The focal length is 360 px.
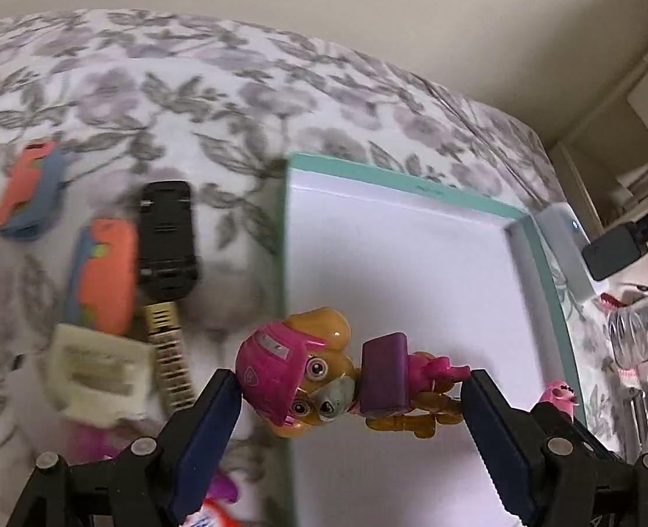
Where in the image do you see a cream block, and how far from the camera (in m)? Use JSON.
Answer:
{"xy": [97, 376], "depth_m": 0.134}

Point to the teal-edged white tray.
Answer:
[292, 242]

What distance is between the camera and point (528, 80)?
1.425 ft

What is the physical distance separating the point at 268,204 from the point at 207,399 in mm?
172

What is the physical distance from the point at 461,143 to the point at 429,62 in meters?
0.154

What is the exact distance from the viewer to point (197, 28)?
0.326 metres

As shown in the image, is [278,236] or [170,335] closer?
[170,335]

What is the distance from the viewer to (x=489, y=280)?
0.276 m

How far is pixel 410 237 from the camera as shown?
26.8cm

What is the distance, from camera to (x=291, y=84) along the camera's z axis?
0.318m

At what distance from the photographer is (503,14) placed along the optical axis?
352 millimetres

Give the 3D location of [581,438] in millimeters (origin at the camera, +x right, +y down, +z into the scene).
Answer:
(120, 81, 121)

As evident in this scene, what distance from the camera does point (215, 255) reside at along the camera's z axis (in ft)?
0.696

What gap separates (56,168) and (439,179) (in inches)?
12.55

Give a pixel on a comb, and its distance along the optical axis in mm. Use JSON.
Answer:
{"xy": [169, 353], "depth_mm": 159}

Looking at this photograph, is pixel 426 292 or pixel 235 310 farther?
pixel 426 292

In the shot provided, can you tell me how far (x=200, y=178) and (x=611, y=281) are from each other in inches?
18.99

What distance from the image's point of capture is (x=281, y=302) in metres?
0.205

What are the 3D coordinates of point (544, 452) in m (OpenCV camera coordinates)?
(0.049, 0.042, 0.061)

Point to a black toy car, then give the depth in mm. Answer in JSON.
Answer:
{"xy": [168, 236], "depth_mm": 183}

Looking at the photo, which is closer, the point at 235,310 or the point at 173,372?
the point at 173,372
